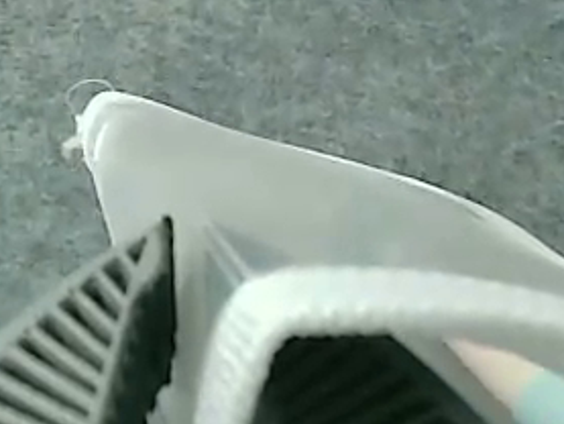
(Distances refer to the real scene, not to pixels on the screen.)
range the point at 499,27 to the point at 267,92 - 89 millimetres
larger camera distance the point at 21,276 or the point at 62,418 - the point at 21,276
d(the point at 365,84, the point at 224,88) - 48 millimetres
